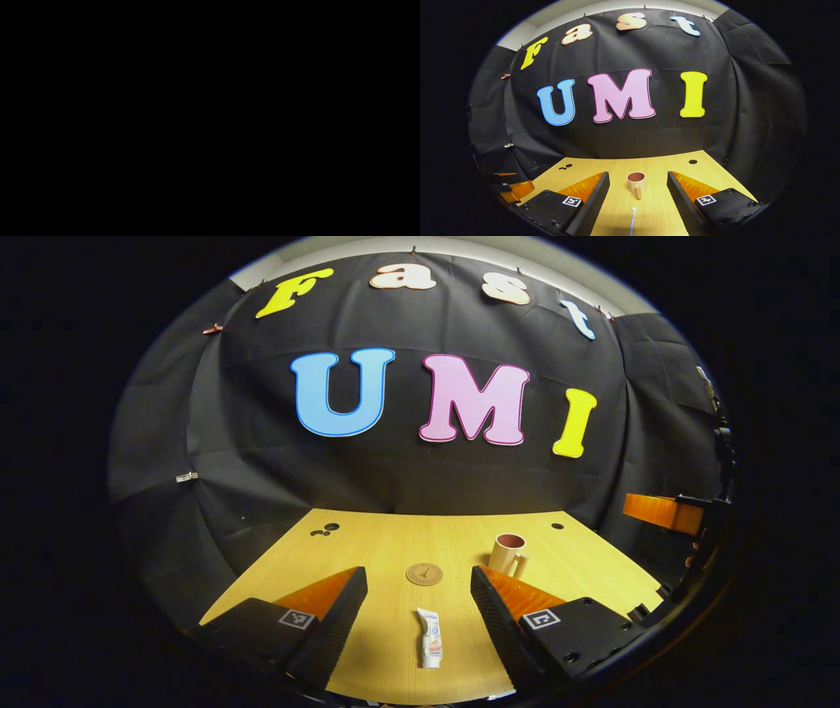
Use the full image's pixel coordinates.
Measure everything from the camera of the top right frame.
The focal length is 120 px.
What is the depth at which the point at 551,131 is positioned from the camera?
0.71 metres

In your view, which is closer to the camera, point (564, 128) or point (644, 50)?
point (644, 50)

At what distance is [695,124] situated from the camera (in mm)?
629

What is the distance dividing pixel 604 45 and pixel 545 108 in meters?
0.58

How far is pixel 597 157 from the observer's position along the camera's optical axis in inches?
30.30

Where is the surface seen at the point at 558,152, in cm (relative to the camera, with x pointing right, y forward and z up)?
(-59.8, 78.5, -31.4)

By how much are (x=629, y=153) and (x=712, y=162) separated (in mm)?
530

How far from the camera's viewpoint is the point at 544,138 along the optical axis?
27.97 inches

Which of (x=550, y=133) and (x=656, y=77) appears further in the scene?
(x=550, y=133)

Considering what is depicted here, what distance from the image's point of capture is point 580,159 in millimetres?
794

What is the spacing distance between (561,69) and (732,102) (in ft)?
3.84

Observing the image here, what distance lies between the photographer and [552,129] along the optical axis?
704 millimetres

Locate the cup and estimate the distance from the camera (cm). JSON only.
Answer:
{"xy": [636, 182], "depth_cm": 35.9}

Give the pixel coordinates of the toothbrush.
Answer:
(632,221)

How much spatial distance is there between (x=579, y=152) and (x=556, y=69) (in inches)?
26.59

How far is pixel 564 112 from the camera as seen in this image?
24.87 inches

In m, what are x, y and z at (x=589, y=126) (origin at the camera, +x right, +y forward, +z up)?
(-0.250, 0.666, -0.055)

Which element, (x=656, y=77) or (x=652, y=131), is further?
(x=652, y=131)

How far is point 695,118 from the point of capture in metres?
0.62
